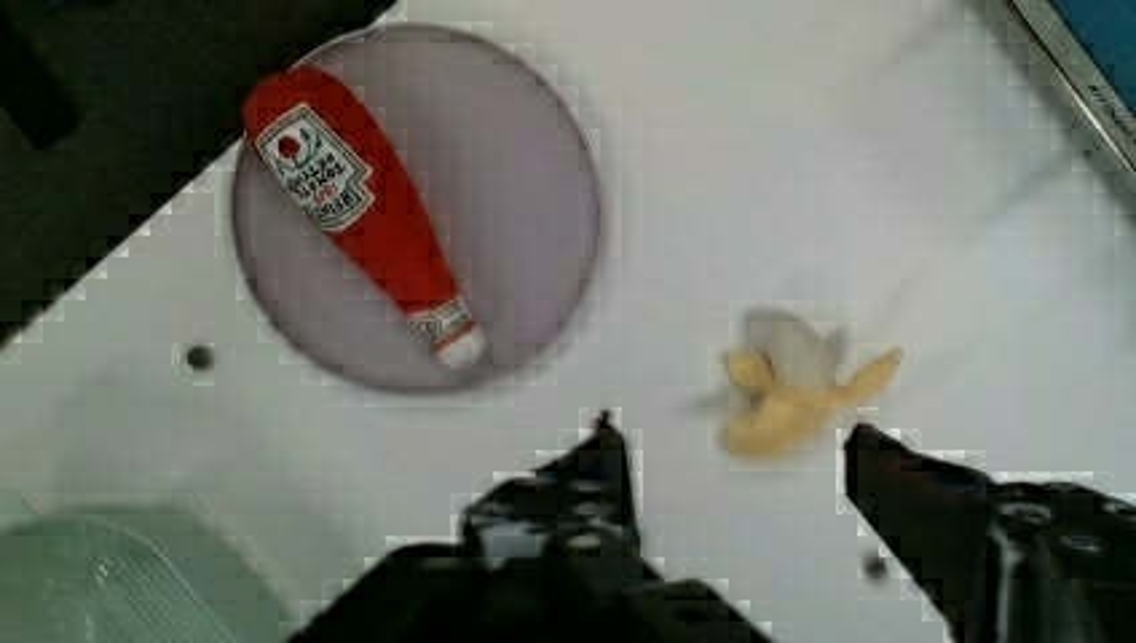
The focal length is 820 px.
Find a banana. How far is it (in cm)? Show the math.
Pixel: (794, 392)
Endpoints: (770, 331), (827, 418)
Size in pixels = sqrt((827 - 770)^2 + (418 - 331)^2) = 104 px
Real size ≈ 6.7 cm
Depth = focal length * real size / size in pixels = 820 * 6.7 / 104 = 52.8 cm
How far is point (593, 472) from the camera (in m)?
0.137
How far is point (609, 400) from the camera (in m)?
0.530
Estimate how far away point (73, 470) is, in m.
0.532
